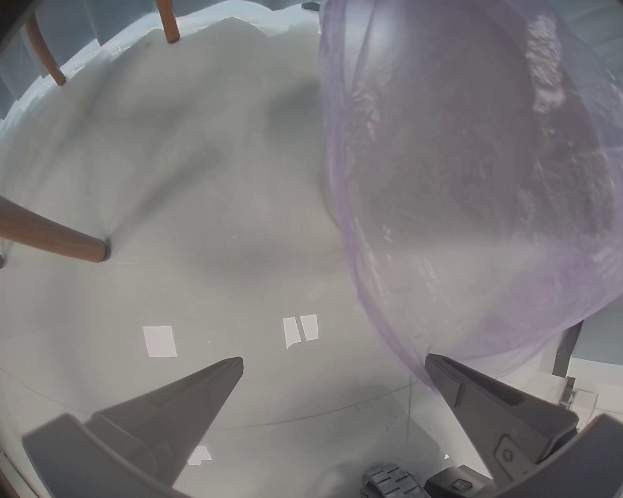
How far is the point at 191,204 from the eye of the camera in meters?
0.210

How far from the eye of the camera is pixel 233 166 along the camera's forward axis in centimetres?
22.6

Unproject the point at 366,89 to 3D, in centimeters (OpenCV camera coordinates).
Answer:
(9.4, -29.7, 29.4)

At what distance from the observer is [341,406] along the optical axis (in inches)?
8.25

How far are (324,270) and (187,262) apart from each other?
0.527ft

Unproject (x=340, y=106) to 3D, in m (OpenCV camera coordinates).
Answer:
(0.041, -0.229, 0.271)

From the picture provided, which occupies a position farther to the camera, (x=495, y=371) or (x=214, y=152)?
(x=495, y=371)

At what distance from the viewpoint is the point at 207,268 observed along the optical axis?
0.677 feet

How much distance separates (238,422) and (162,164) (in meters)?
0.336

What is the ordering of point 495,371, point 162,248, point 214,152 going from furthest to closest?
point 495,371 > point 214,152 > point 162,248

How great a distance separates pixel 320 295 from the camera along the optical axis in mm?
229

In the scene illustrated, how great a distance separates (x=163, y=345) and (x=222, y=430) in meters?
0.131

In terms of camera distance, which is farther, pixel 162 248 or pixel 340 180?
pixel 340 180

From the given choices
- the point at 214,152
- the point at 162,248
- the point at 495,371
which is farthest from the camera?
the point at 495,371

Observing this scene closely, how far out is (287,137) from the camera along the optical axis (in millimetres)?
246

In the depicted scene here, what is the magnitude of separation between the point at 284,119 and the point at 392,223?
0.712 feet

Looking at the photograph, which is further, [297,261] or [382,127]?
[382,127]

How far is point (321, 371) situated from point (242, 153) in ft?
0.955

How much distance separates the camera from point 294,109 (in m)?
0.253

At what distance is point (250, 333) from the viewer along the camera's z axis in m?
0.206

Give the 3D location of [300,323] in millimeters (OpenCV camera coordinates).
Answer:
(-13, 88, 219)

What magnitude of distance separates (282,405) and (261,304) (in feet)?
0.433

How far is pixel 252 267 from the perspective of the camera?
21.7 centimetres
